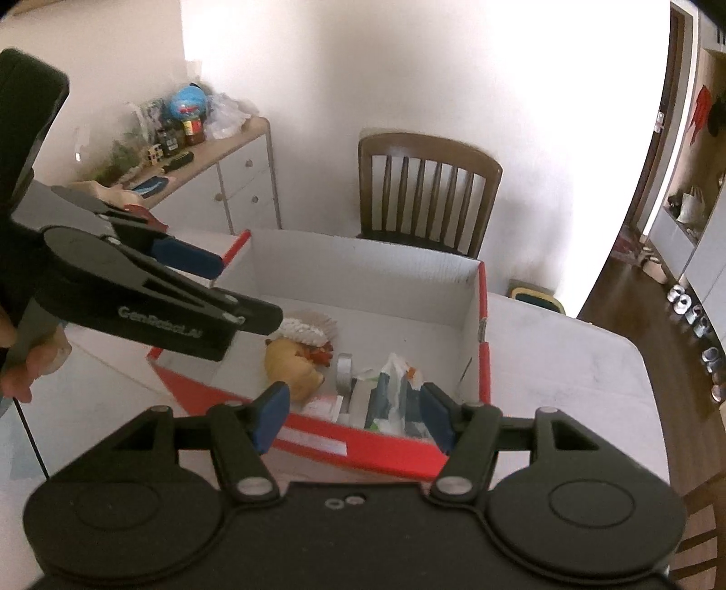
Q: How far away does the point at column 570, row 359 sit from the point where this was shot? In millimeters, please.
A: 372mm.
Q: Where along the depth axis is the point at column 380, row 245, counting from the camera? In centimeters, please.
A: 36cm.
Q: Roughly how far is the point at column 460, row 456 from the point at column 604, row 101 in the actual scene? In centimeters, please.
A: 110cm.
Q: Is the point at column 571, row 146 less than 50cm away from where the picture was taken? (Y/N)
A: N.
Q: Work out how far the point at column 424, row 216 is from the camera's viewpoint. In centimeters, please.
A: 110cm.
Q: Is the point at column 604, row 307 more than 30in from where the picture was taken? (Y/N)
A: Y.
